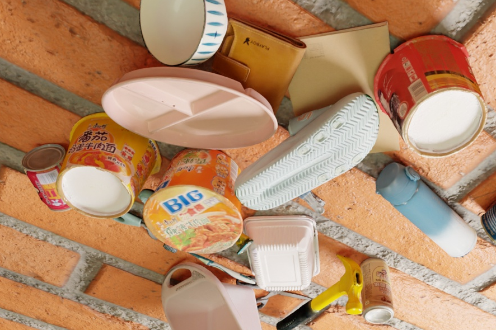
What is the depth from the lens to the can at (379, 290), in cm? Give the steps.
Edge pixels: (374, 258), (379, 324)
Physical size across the view: about 12.6 cm
Size in the image = sqrt((379 - 374)^2 + (324 - 258)^2) = 66 px
Focal length: about 510 px
Distance = focal length * physical size / size in the image = 510 * 12.6 / 66 = 97.4 cm
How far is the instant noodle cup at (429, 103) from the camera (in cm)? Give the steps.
Edge pixels: (429, 35), (429, 156)
Physical size across the view: about 16.0 cm
Size in the image = 156 - 35 = 121 px
Distance = focal length * physical size / size in the image = 510 * 16.0 / 121 = 67.4 cm
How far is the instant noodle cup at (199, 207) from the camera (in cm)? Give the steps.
Edge pixels: (192, 148), (192, 253)
Physical size across the view: about 16.6 cm
Size in the image = 253 - 148 = 105 px
Distance = focal length * physical size / size in the image = 510 * 16.6 / 105 = 80.6 cm
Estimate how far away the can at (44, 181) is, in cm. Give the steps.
Edge pixels: (47, 143), (53, 210)
Physical size across the view: about 10.8 cm
Size in the image = sqrt((53 - 47)^2 + (210 - 143)^2) = 67 px
Distance = focal length * physical size / size in the image = 510 * 10.8 / 67 = 82.2 cm
